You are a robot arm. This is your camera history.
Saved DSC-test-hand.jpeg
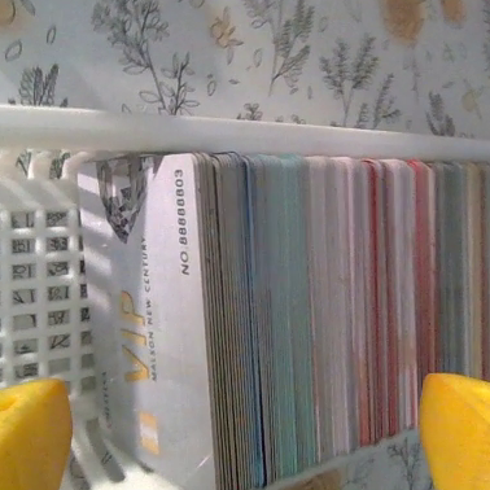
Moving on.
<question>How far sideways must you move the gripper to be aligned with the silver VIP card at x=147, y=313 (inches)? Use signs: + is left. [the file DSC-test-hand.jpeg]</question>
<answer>1.0</answer>
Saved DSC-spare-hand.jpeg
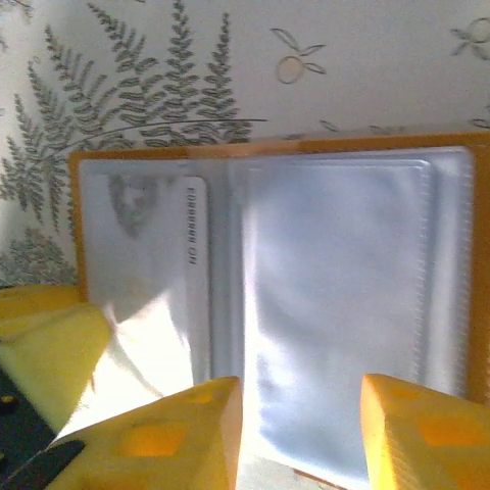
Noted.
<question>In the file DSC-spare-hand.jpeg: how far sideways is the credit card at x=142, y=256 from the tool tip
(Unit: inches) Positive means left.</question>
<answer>2.2</answer>
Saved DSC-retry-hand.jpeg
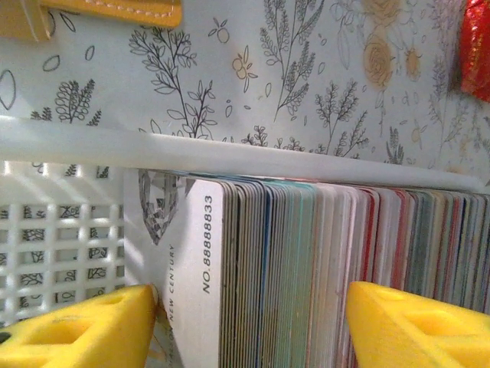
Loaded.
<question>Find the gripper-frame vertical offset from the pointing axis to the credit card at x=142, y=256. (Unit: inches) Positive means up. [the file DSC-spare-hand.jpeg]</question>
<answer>0.3</answer>
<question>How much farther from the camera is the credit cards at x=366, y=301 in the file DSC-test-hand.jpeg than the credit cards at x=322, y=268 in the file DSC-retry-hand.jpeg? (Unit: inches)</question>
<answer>2.2</answer>
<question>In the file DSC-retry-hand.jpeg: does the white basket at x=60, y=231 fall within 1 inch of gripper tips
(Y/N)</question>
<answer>N</answer>
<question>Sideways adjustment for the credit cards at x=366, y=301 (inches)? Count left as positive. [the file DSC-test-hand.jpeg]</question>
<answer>-1.4</answer>
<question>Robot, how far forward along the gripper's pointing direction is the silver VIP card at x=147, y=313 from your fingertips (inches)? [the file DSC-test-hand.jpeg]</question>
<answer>1.5</answer>
